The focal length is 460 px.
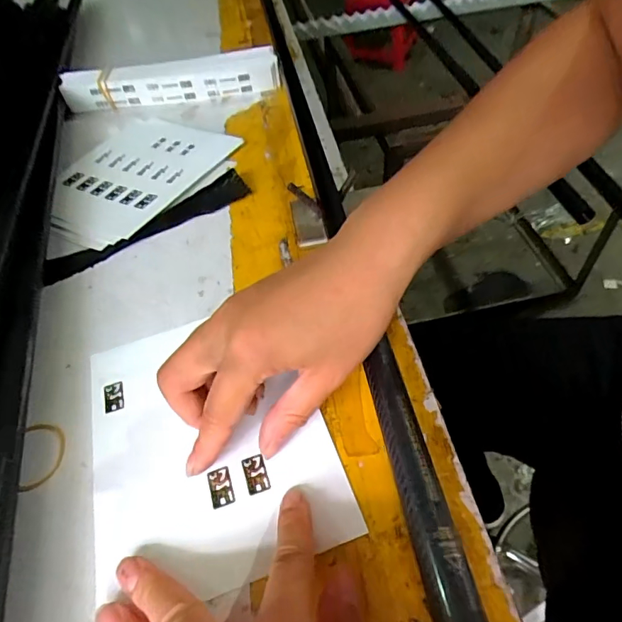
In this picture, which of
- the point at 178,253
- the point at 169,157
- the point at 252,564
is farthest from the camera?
the point at 169,157

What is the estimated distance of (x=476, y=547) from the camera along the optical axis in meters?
0.211

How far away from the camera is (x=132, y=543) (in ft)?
0.740

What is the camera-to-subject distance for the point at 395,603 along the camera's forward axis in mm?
200

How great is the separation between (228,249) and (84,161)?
0.691 feet

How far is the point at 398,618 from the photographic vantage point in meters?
0.197

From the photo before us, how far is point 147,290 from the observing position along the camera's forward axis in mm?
337

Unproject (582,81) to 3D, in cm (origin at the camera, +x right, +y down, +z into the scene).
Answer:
(14.9, -12.5, 25.0)

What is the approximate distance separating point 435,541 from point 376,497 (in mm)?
53

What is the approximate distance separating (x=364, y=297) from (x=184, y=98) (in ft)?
1.351

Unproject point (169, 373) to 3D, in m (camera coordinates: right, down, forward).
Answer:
(-0.070, 0.031, 0.228)

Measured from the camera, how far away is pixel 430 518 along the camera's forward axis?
18.8 cm

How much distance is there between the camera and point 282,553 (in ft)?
0.630

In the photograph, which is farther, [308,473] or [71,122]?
[71,122]

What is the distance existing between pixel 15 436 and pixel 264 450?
13.8 centimetres

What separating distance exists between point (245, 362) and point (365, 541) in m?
0.103

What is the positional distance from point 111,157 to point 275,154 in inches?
6.48

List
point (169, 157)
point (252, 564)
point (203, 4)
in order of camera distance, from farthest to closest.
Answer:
point (203, 4)
point (169, 157)
point (252, 564)

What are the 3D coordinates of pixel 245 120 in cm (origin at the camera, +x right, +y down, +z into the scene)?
(-6.9, -19.9, 48.0)

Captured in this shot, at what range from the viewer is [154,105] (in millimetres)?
518

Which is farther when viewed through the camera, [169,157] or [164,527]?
[169,157]

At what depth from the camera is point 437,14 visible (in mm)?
1044

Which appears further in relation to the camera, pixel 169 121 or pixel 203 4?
pixel 203 4
